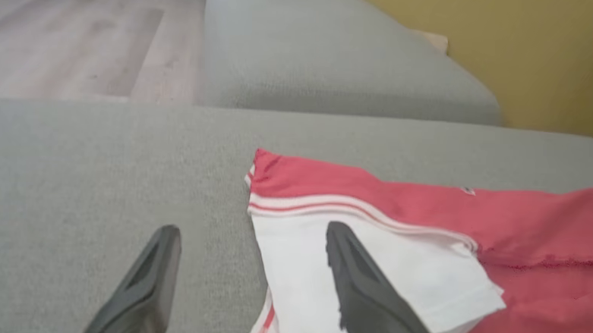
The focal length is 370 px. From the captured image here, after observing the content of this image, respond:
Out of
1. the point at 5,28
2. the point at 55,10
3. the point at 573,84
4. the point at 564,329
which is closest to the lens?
the point at 564,329

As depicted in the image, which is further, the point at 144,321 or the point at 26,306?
the point at 26,306

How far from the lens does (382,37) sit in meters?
0.90

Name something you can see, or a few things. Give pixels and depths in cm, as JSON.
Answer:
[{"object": "yellow upholstered backrest", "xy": [525, 5], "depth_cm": 81.4}]

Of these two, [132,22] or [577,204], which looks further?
[132,22]

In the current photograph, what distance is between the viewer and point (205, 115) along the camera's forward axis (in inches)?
16.11

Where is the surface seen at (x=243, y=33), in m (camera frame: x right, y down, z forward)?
(-0.113, -0.277, 0.795)

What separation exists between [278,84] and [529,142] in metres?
0.37

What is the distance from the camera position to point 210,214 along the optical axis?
266mm

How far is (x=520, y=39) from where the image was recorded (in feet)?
2.67

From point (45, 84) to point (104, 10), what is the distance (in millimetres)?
1037

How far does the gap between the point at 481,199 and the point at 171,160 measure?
255 mm

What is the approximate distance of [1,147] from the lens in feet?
0.96

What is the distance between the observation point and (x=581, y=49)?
0.69 meters

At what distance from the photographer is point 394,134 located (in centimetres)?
44.6

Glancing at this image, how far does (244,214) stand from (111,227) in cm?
9.4

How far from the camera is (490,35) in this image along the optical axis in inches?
35.30

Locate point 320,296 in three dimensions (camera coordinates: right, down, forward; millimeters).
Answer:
(14, 75, 210)
